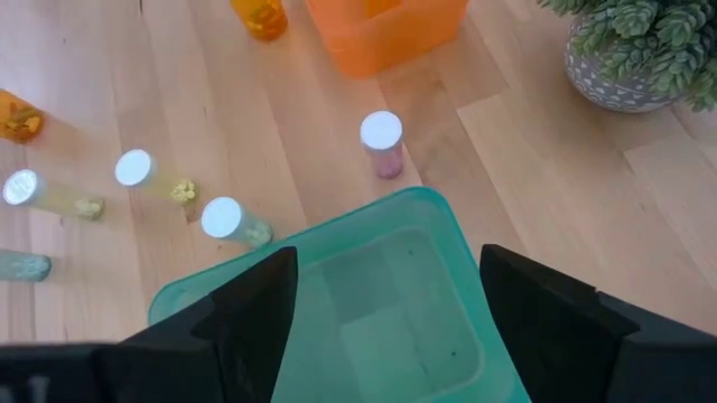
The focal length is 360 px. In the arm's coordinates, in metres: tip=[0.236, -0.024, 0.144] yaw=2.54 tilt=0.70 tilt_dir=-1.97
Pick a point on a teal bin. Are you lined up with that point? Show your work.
Teal bin: pixel (391, 314)
Where the gripper would land if lowered vertically: (409, 297)
Offset right in the image ≈ -0.013 m
Offset up in the image ≈ -0.010 m
Image right, in the arm's axes = (cos(yaw), sin(yaw)) = (cos(2.54), sin(2.54)) = (-0.824, 0.566)
Image up, in the arm's axes = (-sin(yaw), cos(yaw)) = (-0.566, -0.824)
Move = offset right · image right + offset up · image up = -0.013 · (-0.824, 0.566) + (-0.010) · (-0.566, -0.824) = (0.016, 0.001) m
New position = tip + move = (0.236, -0.024) + (0.016, 0.001) = (0.252, -0.023) m
Distance to move = √(0.016² + 0.001²) = 0.016 m
Lined up (within 0.02 m)? 0.016 < 0.02, so yes
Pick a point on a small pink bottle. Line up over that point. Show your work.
Small pink bottle: pixel (382, 141)
Where the gripper would land if lowered vertically: (409, 297)
Offset right in the image ≈ -0.011 m
Offset up in the image ≈ 0.090 m
Image right, in the arm's axes = (cos(yaw), sin(yaw)) = (cos(2.54), sin(2.54)) = (-0.824, 0.566)
Image up, in the arm's axes = (-sin(yaw), cos(yaw)) = (-0.566, -0.824)
Move = offset right · image right + offset up · image up = -0.011 · (-0.824, 0.566) + 0.090 · (-0.566, -0.824) = (-0.042, -0.080) m
New position = tip + move = (0.236, -0.024) + (-0.042, -0.080) = (0.194, -0.104) m
Distance to move = √((-0.042)² + (-0.080)²) = 0.090 m
Already lined up (within 0.02 m)? 0.090 ≥ 0.02, so no
